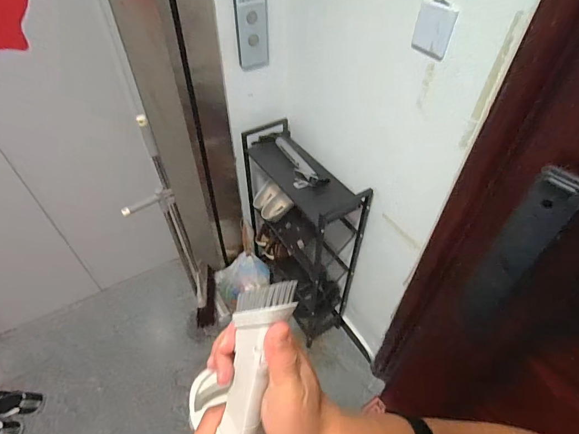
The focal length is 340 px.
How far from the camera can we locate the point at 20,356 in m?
1.55

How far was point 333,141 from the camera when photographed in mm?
1166

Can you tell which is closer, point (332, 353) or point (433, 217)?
point (433, 217)

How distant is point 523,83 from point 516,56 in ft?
0.15

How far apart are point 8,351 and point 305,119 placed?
1.64 meters

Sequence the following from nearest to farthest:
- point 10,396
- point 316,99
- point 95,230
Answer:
point 316,99 < point 10,396 < point 95,230

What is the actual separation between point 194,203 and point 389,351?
40.14 inches

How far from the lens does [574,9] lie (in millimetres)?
478

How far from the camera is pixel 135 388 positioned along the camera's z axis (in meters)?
1.47

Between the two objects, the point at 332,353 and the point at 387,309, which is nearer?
the point at 387,309

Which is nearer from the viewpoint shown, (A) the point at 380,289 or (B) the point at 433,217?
(B) the point at 433,217

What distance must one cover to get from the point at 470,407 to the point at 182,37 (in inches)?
50.99

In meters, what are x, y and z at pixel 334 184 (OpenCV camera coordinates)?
(0.147, -0.105, 1.102)

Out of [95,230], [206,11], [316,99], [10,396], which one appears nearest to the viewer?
[206,11]

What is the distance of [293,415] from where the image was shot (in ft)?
0.77

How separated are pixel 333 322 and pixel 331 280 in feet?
1.00

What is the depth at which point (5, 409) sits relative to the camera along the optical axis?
1.38 m

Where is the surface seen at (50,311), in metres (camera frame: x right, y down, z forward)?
(-1.139, 0.453, 1.660)

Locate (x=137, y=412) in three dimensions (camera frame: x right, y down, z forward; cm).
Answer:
(-63.3, 81.5, 143.8)

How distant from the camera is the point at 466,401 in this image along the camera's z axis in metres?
0.92

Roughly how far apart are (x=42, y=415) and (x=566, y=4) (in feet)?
6.46

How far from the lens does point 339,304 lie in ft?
4.95

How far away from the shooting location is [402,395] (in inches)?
46.19
